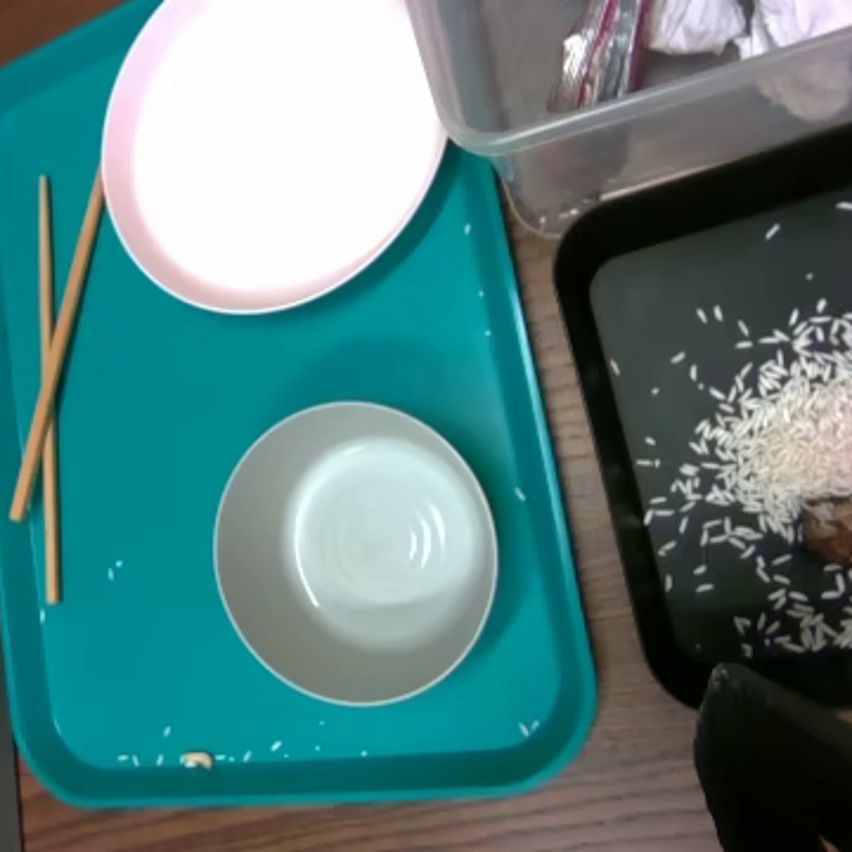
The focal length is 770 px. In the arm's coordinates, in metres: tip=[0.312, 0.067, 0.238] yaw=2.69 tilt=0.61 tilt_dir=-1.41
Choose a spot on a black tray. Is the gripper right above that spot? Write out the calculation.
Black tray: at (642, 427)
Where the gripper would land: (545, 543)
Gap right in the picture ≈ 0.037 m
Gap up in the picture ≈ 0.047 m
Picture right, in the arm's axes = (cos(yaw), sin(yaw)) = (cos(2.69), sin(2.69)) = (-0.900, 0.436)
Picture up, in the arm's axes = (-sin(yaw), cos(yaw)) = (-0.436, -0.900)
Move = gap right × picture right + gap up × picture up = 0.037 × (-0.900, 0.436) + 0.047 × (-0.436, -0.900) = (-0.054, -0.026) m
New position = tip + move = (0.312, 0.067) + (-0.054, -0.026) = (0.258, 0.041) m
Length of the move = √((-0.054)² + (-0.026)²) = 0.060 m
Lined up (within 0.02 m)? 0.060 ≥ 0.02, so no
